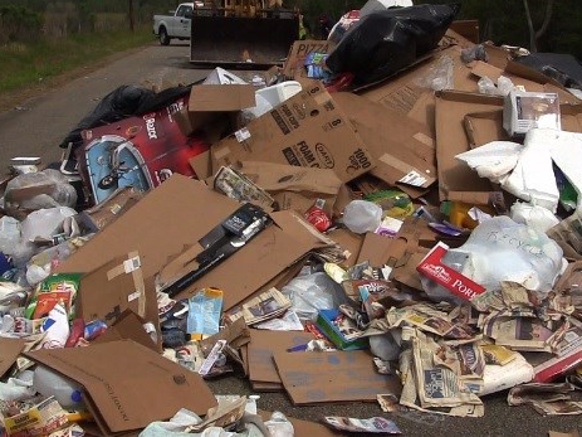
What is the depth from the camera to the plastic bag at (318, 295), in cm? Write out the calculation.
Edge pixels: (295, 313), (340, 285)
True span across the view ≈ 28.4 cm
Apparent span = √((340 - 295)² + (313 - 285)²) = 53 px
Focal length ≈ 880 px
Distance from the camera = focal length · true span / apparent span = 880 · 28.4 / 53 = 471.5 cm
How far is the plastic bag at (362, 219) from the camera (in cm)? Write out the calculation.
Edge pixels: (341, 217), (383, 217)
True span across the view ≈ 25.4 cm
Apparent span = 383 - 341 = 42 px
Distance from the camera = focal length · true span / apparent span = 880 · 25.4 / 42 = 532.2 cm
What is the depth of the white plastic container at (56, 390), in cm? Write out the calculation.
Edge pixels: (33, 374), (85, 405)
True span across the view ≈ 24.6 cm
Apparent span = √((85 - 33)² + (405 - 374)²) = 61 px
Distance from the camera = focal length · true span / apparent span = 880 · 24.6 / 61 = 354.9 cm
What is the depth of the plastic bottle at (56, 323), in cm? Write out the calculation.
Edge pixels: (57, 303), (55, 347)
True span across the view ≈ 21.6 cm
Apparent span = √((57 - 55)² + (347 - 303)²) = 44 px
Distance from the camera = focal length · true span / apparent span = 880 · 21.6 / 44 = 432.0 cm
